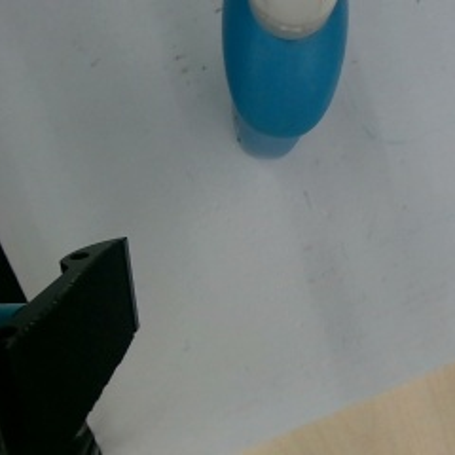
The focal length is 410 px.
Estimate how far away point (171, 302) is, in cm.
34.1
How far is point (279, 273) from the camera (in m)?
0.346
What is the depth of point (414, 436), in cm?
37.9
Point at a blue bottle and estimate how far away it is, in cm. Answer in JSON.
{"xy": [285, 35], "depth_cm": 15.5}
